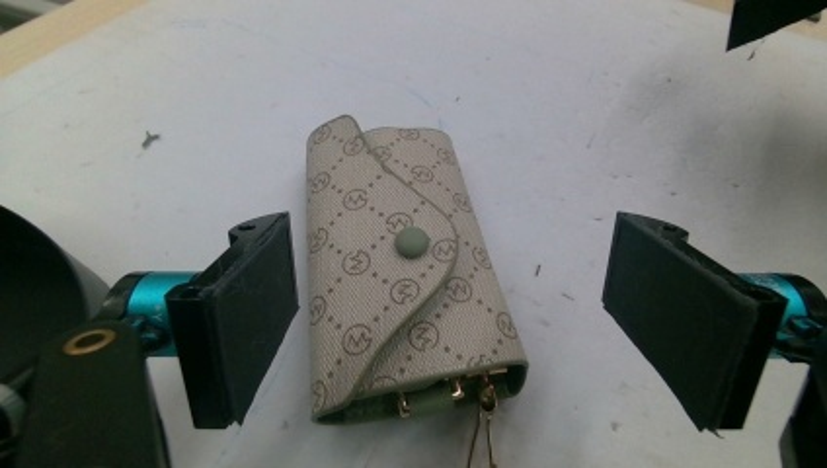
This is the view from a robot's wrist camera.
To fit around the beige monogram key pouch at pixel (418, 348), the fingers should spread 52 mm.
